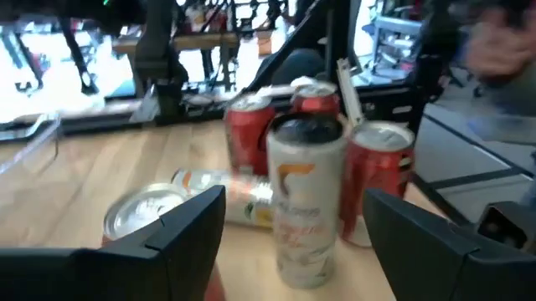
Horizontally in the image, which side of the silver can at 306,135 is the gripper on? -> left
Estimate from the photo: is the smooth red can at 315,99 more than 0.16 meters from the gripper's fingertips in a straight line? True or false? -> true
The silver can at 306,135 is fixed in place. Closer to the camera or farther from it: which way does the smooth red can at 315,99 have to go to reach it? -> closer
